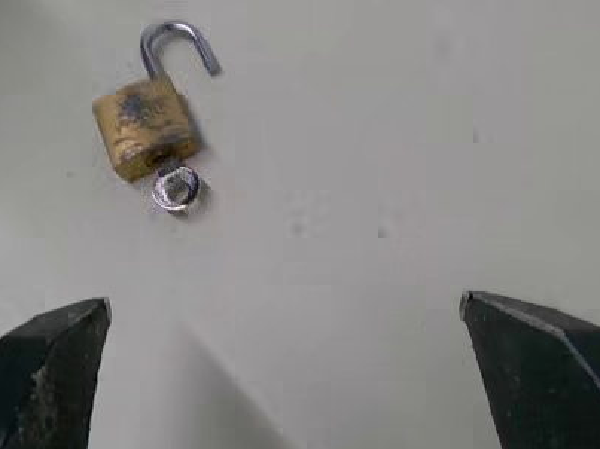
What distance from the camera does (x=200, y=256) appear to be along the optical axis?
5.90 inches

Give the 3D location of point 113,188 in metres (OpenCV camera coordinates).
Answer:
(-0.052, -0.010, 0.160)

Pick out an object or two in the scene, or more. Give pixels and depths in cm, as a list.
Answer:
- silver shackle (173, 27): 18.0 cm
- key (176, 186): 15.8 cm

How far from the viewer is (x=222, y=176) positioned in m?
0.159

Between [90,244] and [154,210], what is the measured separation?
0.020 meters

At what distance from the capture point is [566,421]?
0.075 m

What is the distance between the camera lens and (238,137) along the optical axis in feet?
0.538

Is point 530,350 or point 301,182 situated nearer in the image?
point 530,350

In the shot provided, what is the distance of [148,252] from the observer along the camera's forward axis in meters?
0.151

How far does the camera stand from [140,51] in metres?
0.178

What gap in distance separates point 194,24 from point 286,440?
12.5cm

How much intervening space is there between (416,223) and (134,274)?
0.072m

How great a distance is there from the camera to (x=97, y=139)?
16.6 centimetres

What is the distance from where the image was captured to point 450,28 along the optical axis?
0.568 feet

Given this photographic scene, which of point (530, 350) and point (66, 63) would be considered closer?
point (530, 350)

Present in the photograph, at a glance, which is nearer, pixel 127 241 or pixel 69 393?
pixel 69 393

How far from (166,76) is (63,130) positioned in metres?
0.035

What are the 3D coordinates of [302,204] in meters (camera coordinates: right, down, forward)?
(0.001, -0.005, 0.155)
